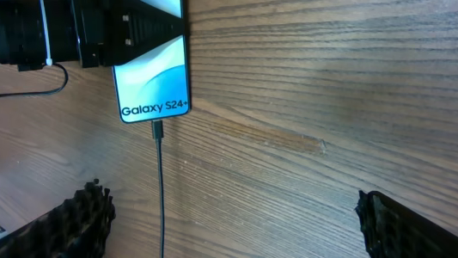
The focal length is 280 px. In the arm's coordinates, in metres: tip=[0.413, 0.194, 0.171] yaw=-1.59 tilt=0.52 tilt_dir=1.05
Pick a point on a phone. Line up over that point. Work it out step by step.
Phone: pixel (152, 82)
Spot straight below the gripper: (330, 107)
Gap right in the picture ≈ -0.176 m
Gap up in the picture ≈ 0.017 m
Picture right, in the arm's axes = (cos(yaw), sin(yaw)) = (cos(-1.59), sin(-1.59)) = (-0.019, -1.000)
Picture up, in the arm's axes = (-sin(yaw), cos(yaw)) = (1.000, -0.019)
Move = gap right * picture right + gap up * picture up = -0.176 * (-0.019, -1.000) + 0.017 * (1.000, -0.019) = (0.020, 0.176) m
New position = tip + move = (0.413, 0.194) + (0.020, 0.176) = (0.433, 0.370) m
Distance to move = sqrt(0.020^2 + 0.176^2) = 0.177 m
Lined up to begin with (within 0.02 m)? 0.177 >= 0.02, so no
